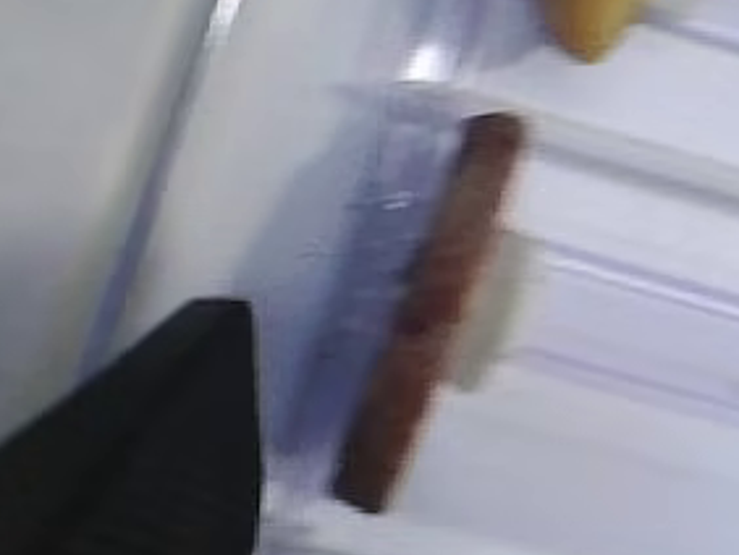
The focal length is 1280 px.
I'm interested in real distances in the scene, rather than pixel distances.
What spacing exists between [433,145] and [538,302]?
52 millimetres

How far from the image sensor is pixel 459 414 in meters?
0.355

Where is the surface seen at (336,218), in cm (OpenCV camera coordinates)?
(-0.9, -1.6, 35.6)

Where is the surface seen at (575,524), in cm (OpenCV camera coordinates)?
(5.6, 6.7, 35.3)

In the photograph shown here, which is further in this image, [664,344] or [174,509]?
[664,344]

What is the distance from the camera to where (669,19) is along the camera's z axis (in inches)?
13.40

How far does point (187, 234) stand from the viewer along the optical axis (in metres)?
0.361

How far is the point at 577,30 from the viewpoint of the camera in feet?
0.932

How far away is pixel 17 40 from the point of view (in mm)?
362

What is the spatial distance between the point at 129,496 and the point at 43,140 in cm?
28.3

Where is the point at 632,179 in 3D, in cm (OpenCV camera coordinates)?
(7.2, -2.6, 34.5)

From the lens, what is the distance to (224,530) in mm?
116

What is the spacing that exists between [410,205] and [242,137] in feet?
0.163

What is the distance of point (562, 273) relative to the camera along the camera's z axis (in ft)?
1.145

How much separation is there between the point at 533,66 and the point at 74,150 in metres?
0.127

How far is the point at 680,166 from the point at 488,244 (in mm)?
89

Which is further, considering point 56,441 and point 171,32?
point 171,32

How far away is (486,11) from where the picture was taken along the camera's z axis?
347 millimetres

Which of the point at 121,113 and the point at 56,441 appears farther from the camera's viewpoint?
the point at 121,113

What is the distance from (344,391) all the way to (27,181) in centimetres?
10.3

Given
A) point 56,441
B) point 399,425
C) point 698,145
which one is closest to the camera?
point 56,441

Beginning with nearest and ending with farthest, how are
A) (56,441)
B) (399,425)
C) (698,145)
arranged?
(56,441) < (399,425) < (698,145)

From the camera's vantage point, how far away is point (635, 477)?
35.1cm
